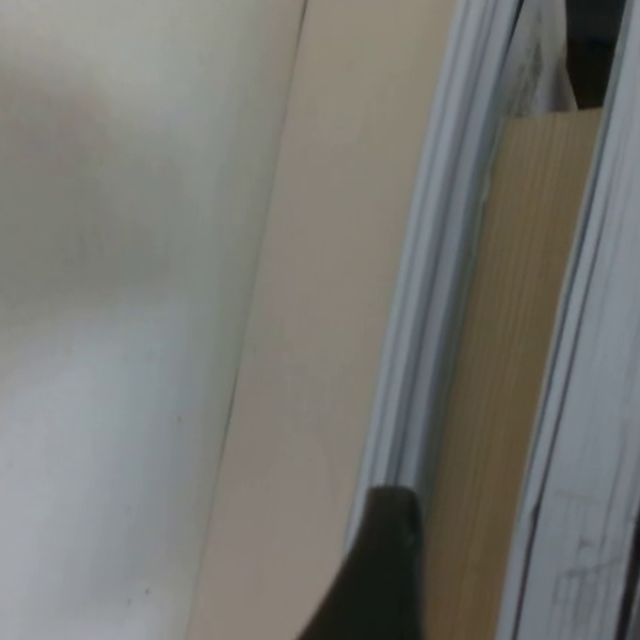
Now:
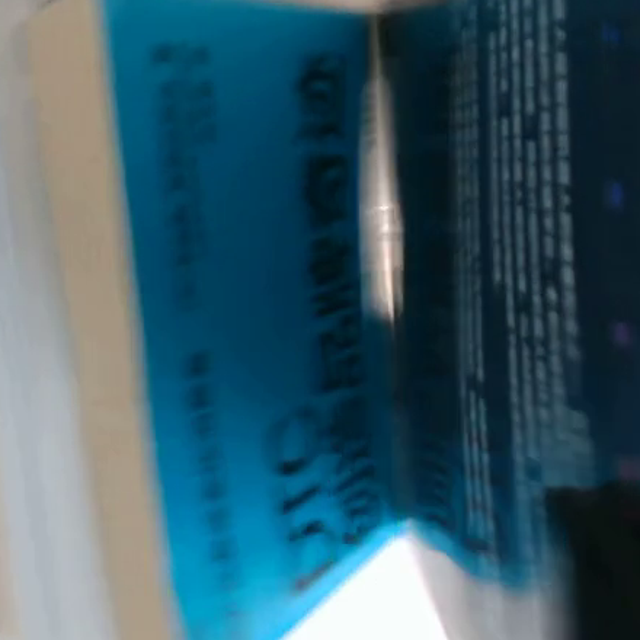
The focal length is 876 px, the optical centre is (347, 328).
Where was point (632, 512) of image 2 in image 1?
on the gripper
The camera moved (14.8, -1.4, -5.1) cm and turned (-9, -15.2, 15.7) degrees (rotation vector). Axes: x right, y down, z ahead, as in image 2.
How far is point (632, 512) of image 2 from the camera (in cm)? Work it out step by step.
Match in image 1: it moves with the camera, so can't triangulate
Depth ≈ 10.2 cm
